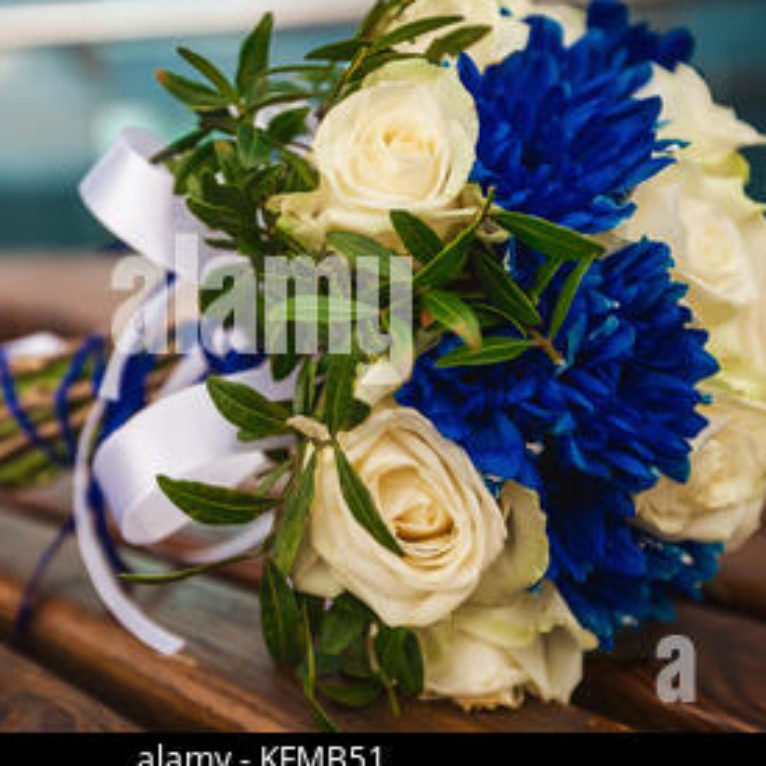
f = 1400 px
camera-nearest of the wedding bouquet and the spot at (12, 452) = The wedding bouquet.
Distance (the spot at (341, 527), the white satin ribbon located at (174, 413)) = 0.07 meters.
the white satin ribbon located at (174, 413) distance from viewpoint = 0.43 meters.
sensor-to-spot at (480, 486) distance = 0.38 meters.
